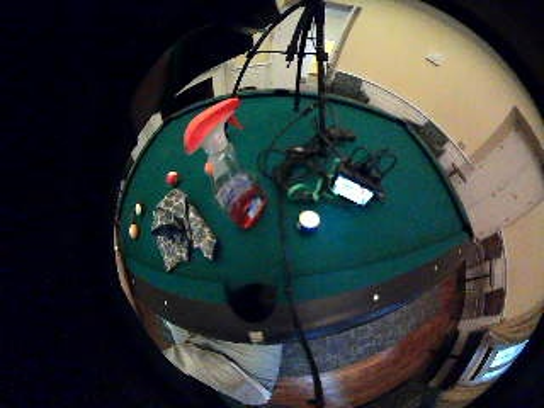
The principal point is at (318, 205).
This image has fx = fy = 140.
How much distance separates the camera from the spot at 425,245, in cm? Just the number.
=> 40.6
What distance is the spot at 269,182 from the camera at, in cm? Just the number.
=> 36.3
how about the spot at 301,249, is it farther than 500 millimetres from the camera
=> No
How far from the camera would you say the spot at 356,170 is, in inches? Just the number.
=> 12.8
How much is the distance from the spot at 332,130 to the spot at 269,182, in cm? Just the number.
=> 32.7
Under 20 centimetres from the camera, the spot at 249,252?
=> No
